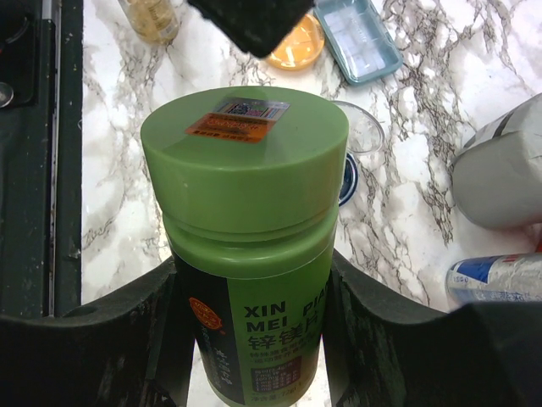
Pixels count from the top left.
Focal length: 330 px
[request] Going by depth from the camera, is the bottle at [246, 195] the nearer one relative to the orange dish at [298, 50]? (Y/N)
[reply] Y
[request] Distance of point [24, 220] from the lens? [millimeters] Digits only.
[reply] 339
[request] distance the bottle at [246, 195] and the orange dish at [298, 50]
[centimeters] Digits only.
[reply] 35.8
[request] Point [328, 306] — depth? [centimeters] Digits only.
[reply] 11.4
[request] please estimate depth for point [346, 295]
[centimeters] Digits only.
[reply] 8.9
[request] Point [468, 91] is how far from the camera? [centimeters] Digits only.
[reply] 38.5
